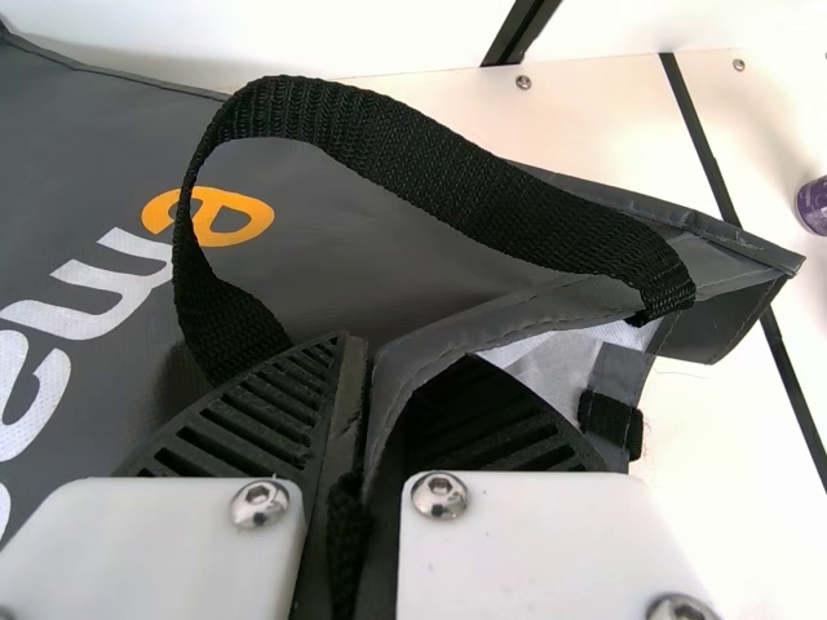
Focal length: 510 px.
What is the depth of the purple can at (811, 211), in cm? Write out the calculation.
Actual size ~ 4.7 cm
Edges: (811, 181), (811, 230)
Size in the image = 230 - 181 = 49 px
Distance from the camera = focal length * actual size / size in the image = 510 * 4.7 / 49 = 48.9 cm
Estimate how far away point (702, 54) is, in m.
0.50
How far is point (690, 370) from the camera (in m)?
0.42
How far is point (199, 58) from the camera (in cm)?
33.7
